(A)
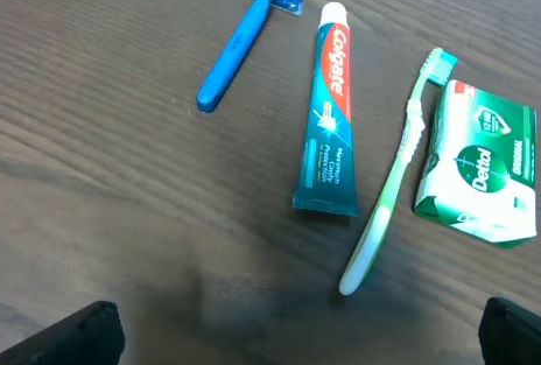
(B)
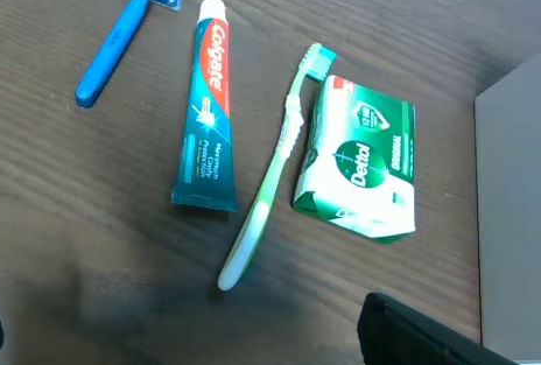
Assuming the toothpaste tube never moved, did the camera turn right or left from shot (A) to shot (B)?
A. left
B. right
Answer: B
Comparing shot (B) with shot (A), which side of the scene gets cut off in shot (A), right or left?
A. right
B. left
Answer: A
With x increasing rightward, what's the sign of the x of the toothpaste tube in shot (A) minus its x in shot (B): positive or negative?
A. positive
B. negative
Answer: A
